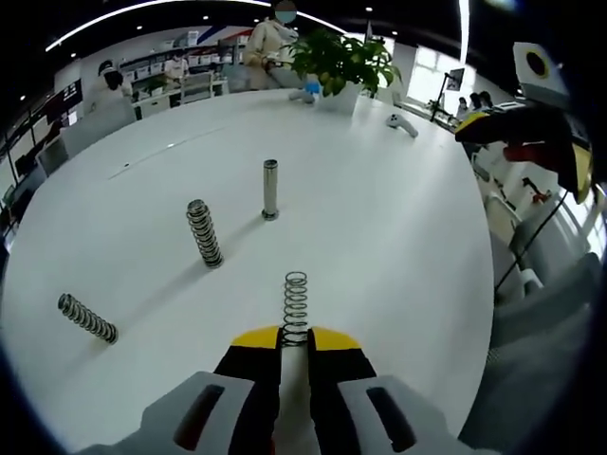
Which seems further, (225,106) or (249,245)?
(225,106)

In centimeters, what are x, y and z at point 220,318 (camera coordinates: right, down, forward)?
(-5.4, 5.7, 12.3)

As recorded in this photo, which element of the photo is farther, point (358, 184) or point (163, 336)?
point (358, 184)

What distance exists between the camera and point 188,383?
47 mm

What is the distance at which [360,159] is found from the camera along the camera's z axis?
0.318m

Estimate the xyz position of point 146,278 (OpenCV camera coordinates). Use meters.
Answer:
(-0.130, 0.036, 0.133)

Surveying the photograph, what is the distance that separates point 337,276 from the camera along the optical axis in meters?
0.156

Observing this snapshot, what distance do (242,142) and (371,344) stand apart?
14.10 inches

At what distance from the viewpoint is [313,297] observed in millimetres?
143

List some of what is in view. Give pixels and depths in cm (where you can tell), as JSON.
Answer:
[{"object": "bare pin", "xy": [270, 190], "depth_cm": 17.1}, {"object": "spring", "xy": [296, 305], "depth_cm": 13.7}, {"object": "white worktop", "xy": [398, 246], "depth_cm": 18.5}, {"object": "end pin", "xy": [87, 318]}]

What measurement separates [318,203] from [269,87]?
4.557 feet

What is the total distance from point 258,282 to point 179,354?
0.081 m

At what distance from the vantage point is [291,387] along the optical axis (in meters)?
0.097

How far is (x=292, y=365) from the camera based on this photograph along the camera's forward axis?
0.107 meters

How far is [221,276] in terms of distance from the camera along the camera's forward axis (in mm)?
146

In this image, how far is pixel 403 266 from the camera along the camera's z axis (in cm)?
16.8

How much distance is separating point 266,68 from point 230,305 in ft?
4.993

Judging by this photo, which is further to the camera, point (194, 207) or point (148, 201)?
point (148, 201)
